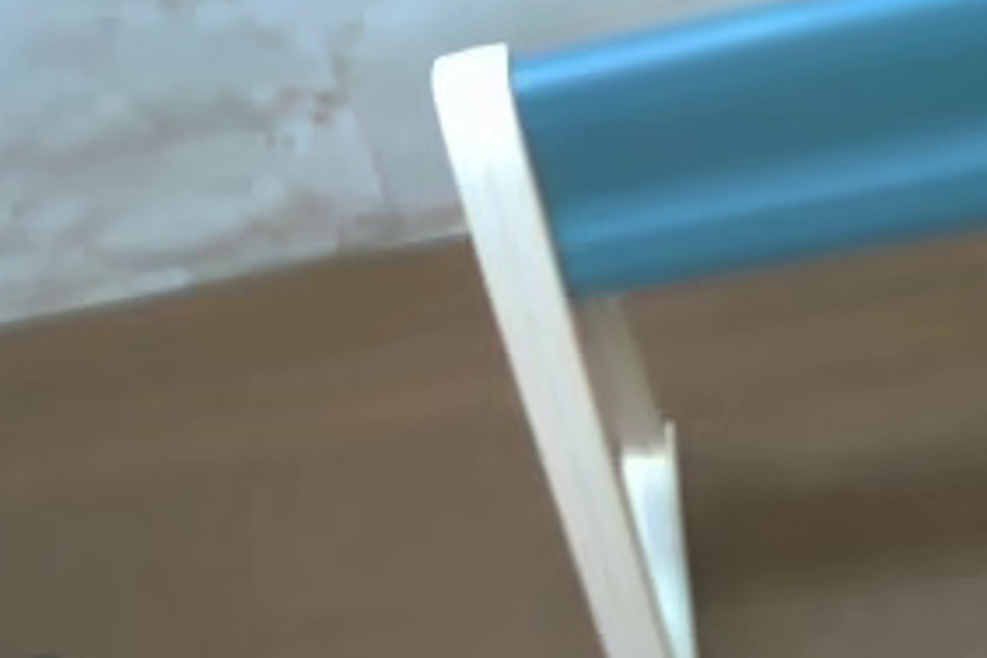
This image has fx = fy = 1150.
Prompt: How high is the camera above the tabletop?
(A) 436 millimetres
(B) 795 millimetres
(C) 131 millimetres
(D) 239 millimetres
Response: A

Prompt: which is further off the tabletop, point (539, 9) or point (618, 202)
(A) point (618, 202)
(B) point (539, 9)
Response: A

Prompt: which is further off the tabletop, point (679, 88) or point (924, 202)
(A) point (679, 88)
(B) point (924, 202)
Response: A

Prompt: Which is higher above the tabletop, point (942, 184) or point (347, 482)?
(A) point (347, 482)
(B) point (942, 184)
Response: B

